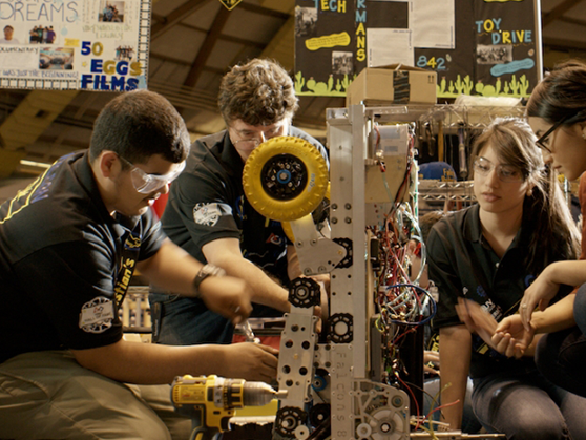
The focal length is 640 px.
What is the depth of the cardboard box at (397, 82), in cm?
234.6
